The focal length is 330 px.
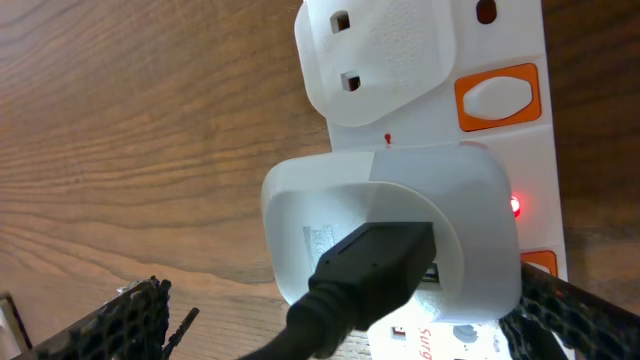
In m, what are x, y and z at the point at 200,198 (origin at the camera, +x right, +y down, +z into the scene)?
(-0.068, 0.012, 0.190)

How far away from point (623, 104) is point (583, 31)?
2.5 cm

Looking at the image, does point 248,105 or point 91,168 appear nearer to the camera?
point 248,105

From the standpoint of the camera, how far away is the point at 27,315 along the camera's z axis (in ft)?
1.209

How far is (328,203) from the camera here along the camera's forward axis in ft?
0.265

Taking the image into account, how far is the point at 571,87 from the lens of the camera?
0.328 feet

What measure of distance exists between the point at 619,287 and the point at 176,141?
20.8 cm

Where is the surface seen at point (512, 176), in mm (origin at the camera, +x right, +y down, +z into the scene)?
(56, -1, 92)

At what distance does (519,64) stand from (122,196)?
9.54 inches

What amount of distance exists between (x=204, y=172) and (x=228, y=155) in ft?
0.071

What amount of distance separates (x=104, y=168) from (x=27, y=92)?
0.344 ft

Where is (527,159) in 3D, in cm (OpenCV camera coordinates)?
(5.9, -0.5, 9.0)

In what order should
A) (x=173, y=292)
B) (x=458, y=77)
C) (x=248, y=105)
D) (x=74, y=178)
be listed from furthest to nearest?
(x=74, y=178) → (x=173, y=292) → (x=248, y=105) → (x=458, y=77)

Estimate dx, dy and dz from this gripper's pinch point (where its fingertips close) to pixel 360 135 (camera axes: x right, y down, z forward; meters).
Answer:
(0.015, -0.049, 0.012)

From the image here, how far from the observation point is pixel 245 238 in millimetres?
180

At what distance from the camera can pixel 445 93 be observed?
0.092 m

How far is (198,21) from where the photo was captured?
0.163 metres

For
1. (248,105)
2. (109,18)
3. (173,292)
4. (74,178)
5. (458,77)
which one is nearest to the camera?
(458,77)

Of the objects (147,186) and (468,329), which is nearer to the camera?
(468,329)

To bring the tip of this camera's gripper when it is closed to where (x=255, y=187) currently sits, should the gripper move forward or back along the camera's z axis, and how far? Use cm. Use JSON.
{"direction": "forward", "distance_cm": 7.4}

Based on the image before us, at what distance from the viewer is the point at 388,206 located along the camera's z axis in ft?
0.239

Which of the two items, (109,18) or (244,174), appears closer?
(244,174)

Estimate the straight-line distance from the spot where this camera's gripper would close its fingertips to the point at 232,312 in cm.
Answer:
12.6

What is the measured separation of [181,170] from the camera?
19.3cm

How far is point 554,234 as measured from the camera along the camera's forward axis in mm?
94

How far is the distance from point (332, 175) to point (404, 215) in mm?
21

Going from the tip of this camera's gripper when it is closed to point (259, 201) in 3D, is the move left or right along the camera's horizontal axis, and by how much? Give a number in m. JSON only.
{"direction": "left", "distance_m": 0.030}
